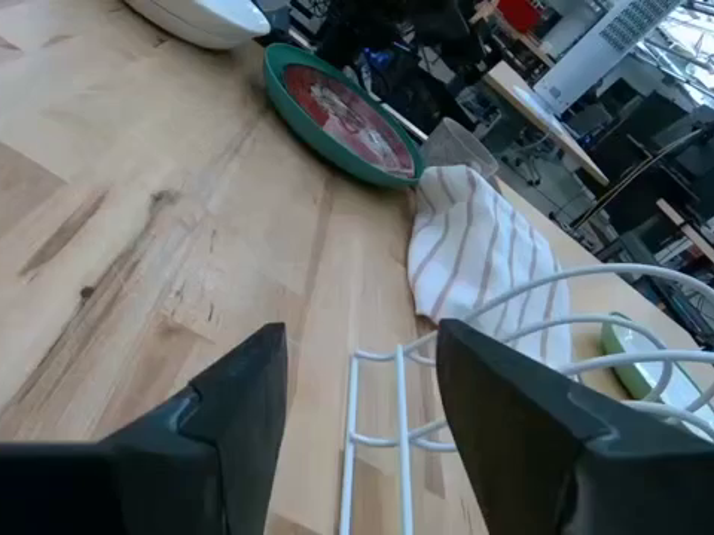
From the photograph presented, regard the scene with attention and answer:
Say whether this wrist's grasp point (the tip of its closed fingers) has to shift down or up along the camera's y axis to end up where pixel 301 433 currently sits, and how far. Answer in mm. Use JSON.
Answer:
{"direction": "down", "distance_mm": 78}

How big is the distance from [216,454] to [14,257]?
9.11 inches

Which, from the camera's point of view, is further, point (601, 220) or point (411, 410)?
point (601, 220)

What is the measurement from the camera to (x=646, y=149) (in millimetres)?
3579

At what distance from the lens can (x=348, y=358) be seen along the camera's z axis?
35.3cm

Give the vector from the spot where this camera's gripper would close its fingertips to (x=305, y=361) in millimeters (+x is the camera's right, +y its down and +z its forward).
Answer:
(-34, 44, 211)

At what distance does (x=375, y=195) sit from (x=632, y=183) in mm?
3440

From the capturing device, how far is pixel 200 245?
1.067ft

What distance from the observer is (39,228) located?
0.247 m

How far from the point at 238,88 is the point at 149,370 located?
38.5cm

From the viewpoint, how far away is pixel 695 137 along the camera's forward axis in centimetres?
339.3

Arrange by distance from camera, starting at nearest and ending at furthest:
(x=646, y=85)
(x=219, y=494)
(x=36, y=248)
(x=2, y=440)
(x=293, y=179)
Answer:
1. (x=219, y=494)
2. (x=2, y=440)
3. (x=36, y=248)
4. (x=293, y=179)
5. (x=646, y=85)

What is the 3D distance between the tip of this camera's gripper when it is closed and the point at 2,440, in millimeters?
162

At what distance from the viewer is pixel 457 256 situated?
1.664 feet

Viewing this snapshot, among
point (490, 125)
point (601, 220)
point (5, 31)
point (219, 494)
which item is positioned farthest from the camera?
point (601, 220)

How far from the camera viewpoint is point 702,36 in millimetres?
4788

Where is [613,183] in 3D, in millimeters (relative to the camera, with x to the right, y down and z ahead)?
(1767, -584, 3540)

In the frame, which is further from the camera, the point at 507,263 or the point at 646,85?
the point at 646,85

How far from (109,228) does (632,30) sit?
1.980 metres

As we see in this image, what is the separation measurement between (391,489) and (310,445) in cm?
6.3

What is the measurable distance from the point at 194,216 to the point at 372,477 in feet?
0.699

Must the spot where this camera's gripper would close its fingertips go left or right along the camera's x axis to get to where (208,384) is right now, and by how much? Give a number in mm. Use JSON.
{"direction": "left", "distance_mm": 22}

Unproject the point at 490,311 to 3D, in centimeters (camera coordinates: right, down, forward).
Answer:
(12.3, 4.1, 46.8)

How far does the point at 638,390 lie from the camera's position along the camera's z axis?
0.680 m

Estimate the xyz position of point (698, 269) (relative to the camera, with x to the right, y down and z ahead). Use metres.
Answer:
(2.093, 0.014, 3.196)

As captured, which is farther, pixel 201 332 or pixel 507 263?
pixel 507 263

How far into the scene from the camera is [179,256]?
1.003 ft
